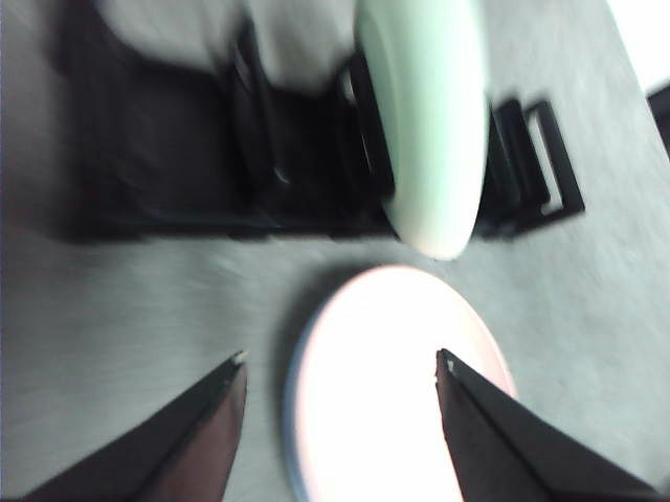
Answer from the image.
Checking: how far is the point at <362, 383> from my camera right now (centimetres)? Around 33 cm
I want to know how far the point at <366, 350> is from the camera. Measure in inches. Around 13 in
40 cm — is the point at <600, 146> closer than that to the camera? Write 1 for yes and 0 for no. 0
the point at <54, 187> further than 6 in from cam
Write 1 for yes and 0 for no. 1
